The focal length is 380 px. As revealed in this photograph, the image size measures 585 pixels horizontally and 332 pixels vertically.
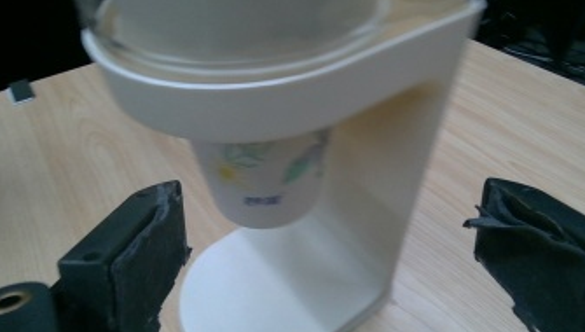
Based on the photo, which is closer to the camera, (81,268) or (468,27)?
(81,268)

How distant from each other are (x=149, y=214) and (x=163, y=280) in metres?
0.015

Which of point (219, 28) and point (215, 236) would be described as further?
point (215, 236)

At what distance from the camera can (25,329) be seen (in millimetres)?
53

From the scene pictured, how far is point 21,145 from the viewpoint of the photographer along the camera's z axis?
0.371m

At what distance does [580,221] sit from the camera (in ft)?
0.231

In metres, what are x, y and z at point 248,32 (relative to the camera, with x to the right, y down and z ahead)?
(-0.010, -0.031, 0.089)

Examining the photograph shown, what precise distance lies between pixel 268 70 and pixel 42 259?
10.62 inches

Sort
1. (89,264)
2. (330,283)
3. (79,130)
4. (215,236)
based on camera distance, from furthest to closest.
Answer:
(79,130) > (215,236) > (330,283) > (89,264)

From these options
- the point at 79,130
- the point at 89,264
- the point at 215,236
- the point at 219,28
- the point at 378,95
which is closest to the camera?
the point at 89,264

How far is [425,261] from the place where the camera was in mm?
268

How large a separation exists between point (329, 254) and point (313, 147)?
13.5 centimetres

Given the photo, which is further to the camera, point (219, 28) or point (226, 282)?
point (226, 282)

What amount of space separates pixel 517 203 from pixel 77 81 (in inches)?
19.52

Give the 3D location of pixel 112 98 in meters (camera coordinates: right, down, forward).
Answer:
(-0.201, -0.075, 0.427)

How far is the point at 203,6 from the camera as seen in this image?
3.36 inches

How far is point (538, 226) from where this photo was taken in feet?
0.244

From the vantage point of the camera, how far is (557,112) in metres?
0.392

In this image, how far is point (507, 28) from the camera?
6.038 feet

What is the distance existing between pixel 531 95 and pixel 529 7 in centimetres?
184.3

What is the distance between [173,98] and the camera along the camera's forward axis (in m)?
0.096

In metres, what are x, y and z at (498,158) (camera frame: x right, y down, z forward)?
(0.189, -0.007, 0.343)

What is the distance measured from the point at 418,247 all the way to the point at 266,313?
0.399 feet
